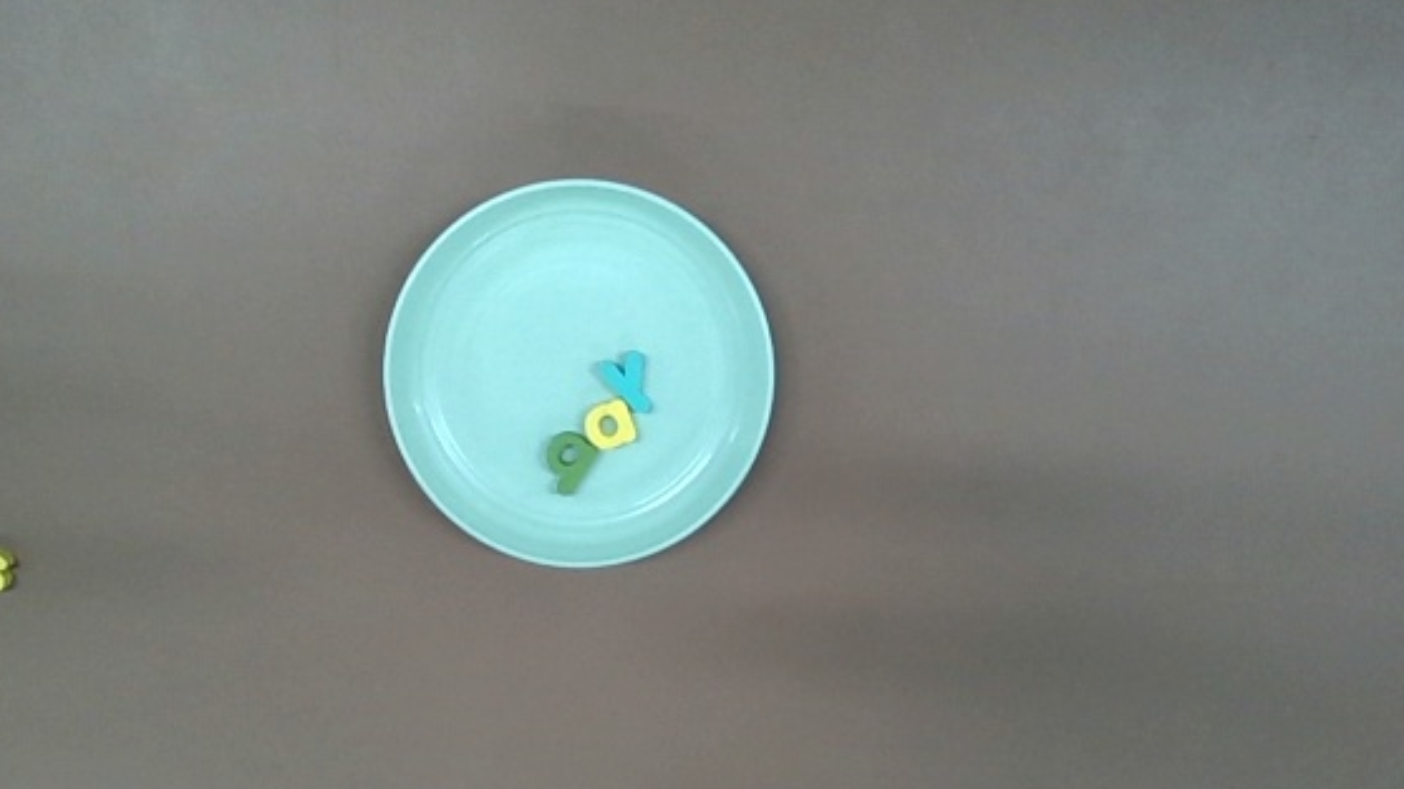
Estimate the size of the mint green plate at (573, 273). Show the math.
Real size ≈ 19.8 cm
Edges: (384, 373), (772, 373)
Size in the image = 772 - 384 = 388 px
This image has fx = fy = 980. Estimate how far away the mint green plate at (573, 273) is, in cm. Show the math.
Depth = focal length · real size / size in the image = 980 · 19.8 / 388 = 50.0 cm
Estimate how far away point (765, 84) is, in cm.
48.4
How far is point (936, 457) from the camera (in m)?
0.530
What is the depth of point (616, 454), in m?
0.529
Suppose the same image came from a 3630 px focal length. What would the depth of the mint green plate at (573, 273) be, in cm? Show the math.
Depth = focal length · real size / size in the image = 3630 · 19.8 / 388 = 185.2 cm
